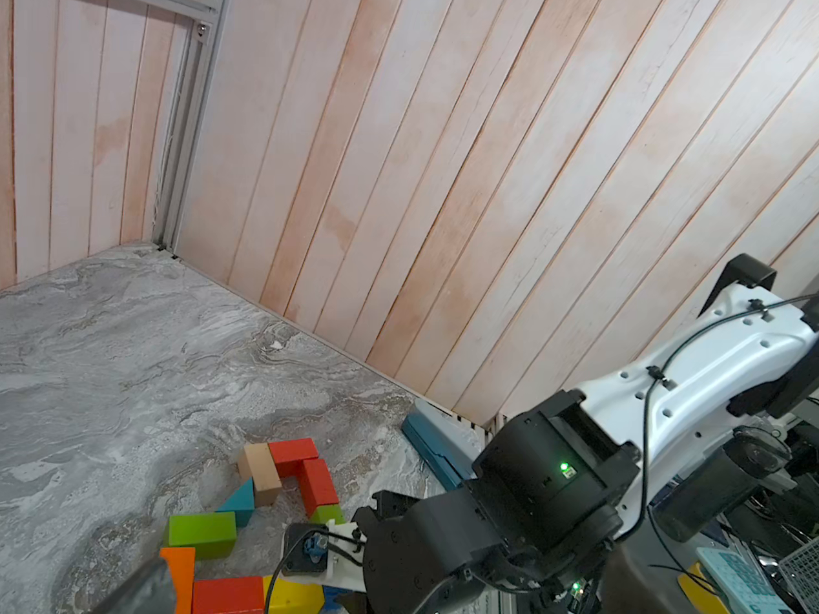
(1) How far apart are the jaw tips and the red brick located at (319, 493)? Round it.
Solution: 43 centimetres
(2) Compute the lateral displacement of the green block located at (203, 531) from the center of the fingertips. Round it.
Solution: left: 17 centimetres
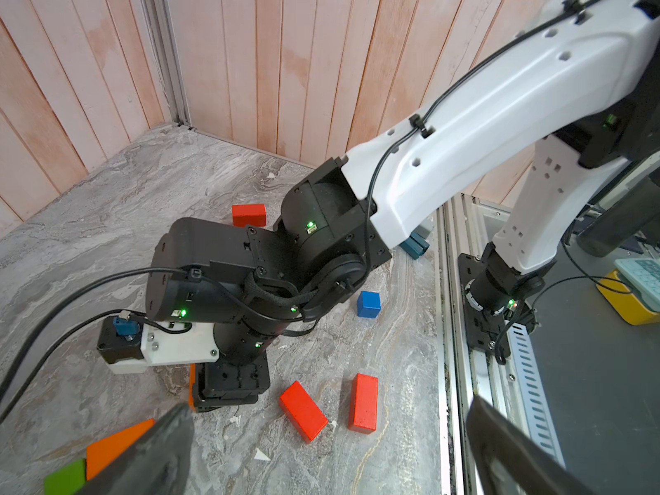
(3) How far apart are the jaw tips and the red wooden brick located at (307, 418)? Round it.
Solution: 27 centimetres
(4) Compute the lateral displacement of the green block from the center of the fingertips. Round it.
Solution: left: 24 centimetres
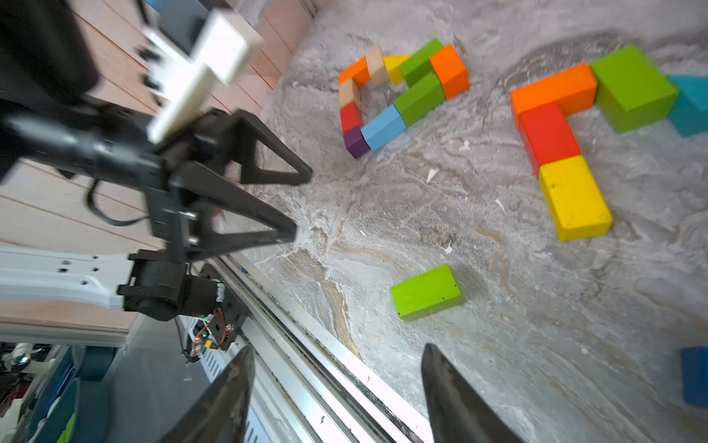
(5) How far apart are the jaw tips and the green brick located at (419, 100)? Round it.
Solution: 33 centimetres
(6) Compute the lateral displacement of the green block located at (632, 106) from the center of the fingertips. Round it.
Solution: right: 23 centimetres
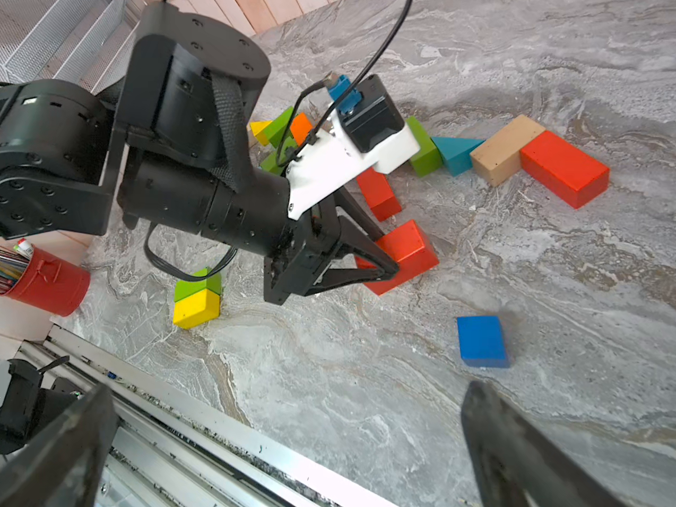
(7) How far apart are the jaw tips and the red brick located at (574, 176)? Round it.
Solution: 32 centimetres
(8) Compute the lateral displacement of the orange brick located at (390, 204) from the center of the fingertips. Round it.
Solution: right: 11 centimetres
